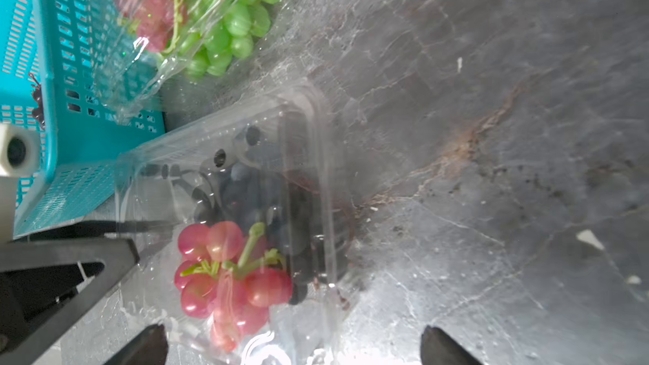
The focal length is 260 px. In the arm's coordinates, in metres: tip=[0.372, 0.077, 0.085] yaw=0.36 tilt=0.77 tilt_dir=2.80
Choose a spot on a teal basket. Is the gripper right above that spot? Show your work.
Teal basket: at (53, 21)
Where the gripper would land: (375, 281)
Error right in the image ≈ -0.213 m
Error up in the image ≈ 0.168 m
Image right, in the arm's axes = (cos(yaw), sin(yaw)) = (cos(0.36), sin(0.36)) = (0.936, 0.352)
Image up, in the arm's axes = (-sin(yaw), cos(yaw)) = (-0.352, 0.936)
Move = error right × image right + error up × image up = -0.213 × (0.936, 0.352) + 0.168 × (-0.352, 0.936) = (-0.259, 0.082) m
Target = tip + move = (0.372, 0.077) + (-0.259, 0.082) = (0.113, 0.159) m
Distance to move = √((-0.259)² + 0.082²) = 0.272 m
Lined up (within 0.02 m)? 0.272 ≥ 0.02, so no
